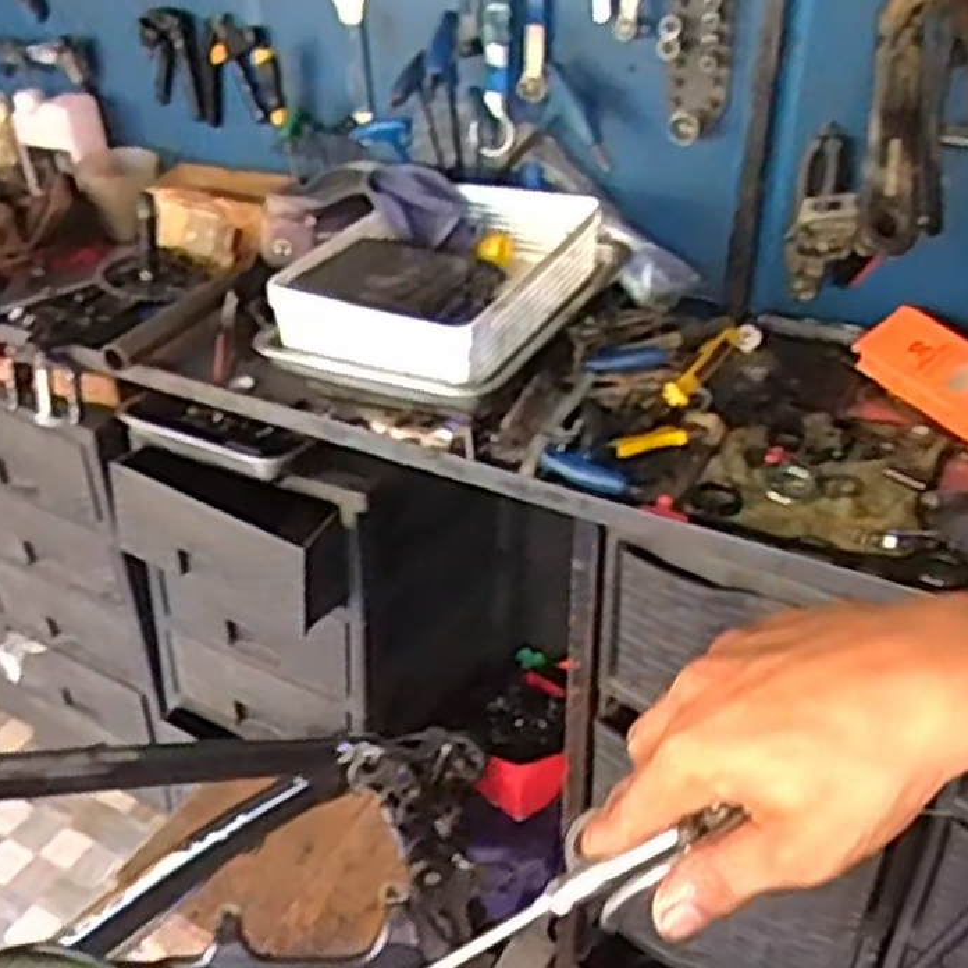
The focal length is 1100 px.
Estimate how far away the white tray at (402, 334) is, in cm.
122.0
